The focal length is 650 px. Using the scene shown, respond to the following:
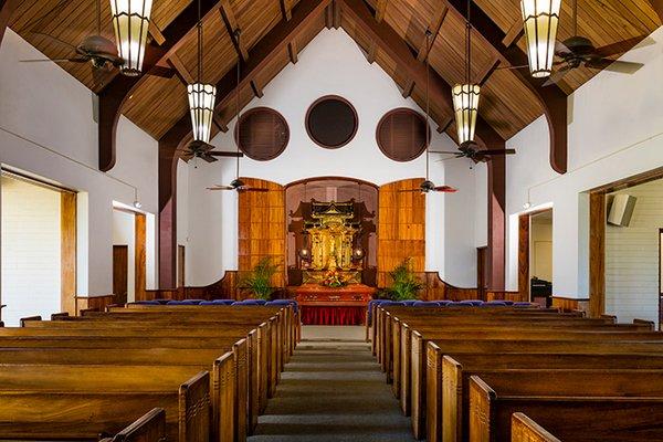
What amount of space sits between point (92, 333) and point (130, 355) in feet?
4.68

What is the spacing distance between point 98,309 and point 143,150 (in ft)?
12.6

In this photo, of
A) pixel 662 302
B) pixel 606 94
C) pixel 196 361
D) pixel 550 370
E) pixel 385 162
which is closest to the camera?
pixel 550 370

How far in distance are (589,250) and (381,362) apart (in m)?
3.58

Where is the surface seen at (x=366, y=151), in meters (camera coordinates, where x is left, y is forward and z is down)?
(-0.77, 14.29, -1.53)

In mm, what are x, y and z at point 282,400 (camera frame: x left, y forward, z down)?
(428, 5617, 1563)

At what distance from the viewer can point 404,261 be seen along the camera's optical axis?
562 inches

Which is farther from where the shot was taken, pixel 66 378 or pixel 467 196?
pixel 467 196

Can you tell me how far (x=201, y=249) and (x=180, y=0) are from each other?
267 inches

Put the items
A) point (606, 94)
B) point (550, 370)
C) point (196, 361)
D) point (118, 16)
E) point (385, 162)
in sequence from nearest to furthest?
point (550, 370)
point (196, 361)
point (118, 16)
point (606, 94)
point (385, 162)

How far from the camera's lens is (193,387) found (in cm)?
250

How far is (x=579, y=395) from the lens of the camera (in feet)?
9.29

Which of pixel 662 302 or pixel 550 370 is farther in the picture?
pixel 662 302

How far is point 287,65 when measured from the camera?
562 inches

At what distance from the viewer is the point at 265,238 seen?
14305mm

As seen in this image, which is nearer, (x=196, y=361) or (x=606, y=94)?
(x=196, y=361)

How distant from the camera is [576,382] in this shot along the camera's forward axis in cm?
284

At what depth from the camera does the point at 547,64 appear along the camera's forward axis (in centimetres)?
458

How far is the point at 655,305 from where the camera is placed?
31.4 feet

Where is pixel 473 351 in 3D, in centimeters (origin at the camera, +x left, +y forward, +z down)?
(-86, 390, 79)

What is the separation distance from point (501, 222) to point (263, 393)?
8334mm

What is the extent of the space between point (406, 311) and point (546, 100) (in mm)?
4083

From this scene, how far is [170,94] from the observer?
11078 millimetres
